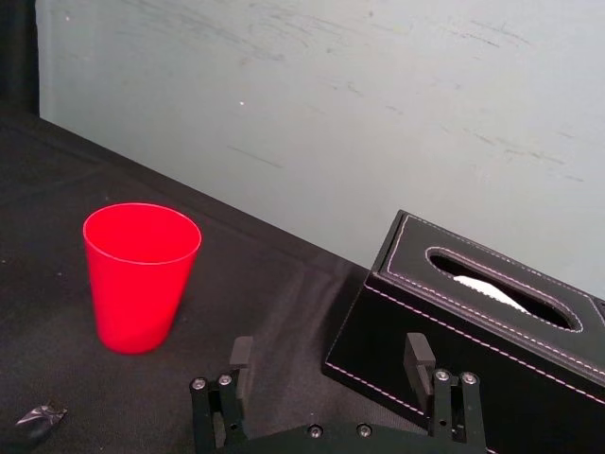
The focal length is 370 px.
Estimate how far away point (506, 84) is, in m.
0.560
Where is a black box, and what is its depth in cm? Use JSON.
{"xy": [536, 359], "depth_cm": 21.0}
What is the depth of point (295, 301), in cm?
33.4
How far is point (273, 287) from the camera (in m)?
0.341
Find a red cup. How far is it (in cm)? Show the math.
Position in the image: (142, 245)
Edges: (138, 204), (158, 345)
Size in pixels = √((158 - 138)² + (345 - 204)²) = 142 px
Real size ≈ 9.4 cm
Depth = focal length × real size / size in pixels = 370 × 9.4 / 142 = 24.5 cm
